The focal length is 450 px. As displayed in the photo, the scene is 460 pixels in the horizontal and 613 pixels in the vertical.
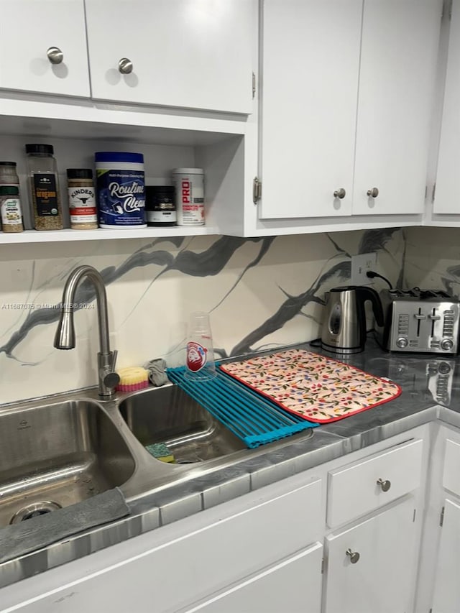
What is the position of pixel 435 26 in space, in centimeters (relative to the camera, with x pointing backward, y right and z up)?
(-135, 62, 84)

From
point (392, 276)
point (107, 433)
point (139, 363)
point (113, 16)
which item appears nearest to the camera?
point (113, 16)

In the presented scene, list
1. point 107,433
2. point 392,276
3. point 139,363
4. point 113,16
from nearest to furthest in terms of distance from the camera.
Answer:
point 113,16 < point 107,433 < point 139,363 < point 392,276

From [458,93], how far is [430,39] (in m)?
0.18

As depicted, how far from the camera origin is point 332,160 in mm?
1241

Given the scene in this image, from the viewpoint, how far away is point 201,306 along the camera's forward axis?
1.46 meters

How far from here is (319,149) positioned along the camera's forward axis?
3.97ft

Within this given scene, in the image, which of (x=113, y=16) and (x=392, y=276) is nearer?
(x=113, y=16)

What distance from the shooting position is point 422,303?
5.11 ft

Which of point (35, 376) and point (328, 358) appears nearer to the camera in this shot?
point (35, 376)

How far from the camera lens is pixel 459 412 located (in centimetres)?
118

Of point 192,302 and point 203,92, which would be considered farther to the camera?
point 192,302

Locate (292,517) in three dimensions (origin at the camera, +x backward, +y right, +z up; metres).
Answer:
(-1.02, 0.14, -0.48)

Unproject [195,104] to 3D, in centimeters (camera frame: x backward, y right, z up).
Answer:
(-101, -8, 46)

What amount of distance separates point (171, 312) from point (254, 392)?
364mm

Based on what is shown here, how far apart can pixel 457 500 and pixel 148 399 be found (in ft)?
2.99

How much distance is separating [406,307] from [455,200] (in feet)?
1.26

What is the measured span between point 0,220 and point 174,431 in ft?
2.42

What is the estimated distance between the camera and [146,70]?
0.94m

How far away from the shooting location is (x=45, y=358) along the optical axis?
4.08 ft

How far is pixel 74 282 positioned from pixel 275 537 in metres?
0.75

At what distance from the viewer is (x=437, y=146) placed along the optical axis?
1421 millimetres

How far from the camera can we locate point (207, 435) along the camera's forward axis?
130 centimetres
